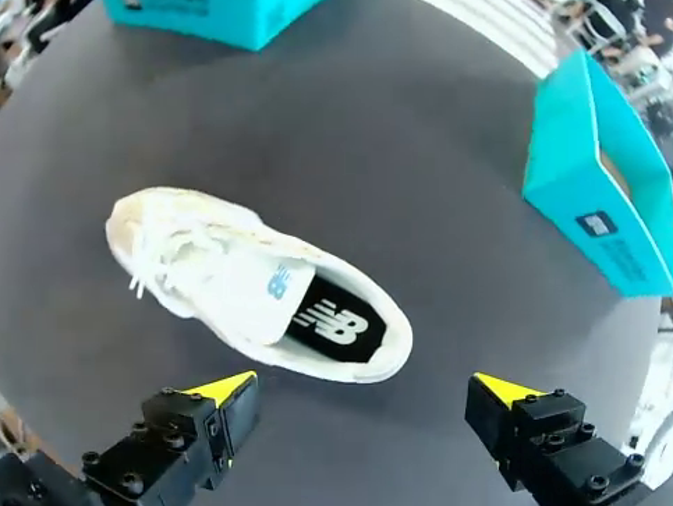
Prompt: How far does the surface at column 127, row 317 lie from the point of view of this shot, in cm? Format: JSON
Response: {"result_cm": 24.9}

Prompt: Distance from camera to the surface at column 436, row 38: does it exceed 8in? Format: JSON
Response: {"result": true}

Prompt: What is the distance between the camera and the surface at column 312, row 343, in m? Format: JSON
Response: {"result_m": 0.232}

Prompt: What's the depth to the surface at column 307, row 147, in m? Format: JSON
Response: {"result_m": 0.306}

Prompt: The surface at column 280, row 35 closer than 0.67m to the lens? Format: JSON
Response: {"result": true}

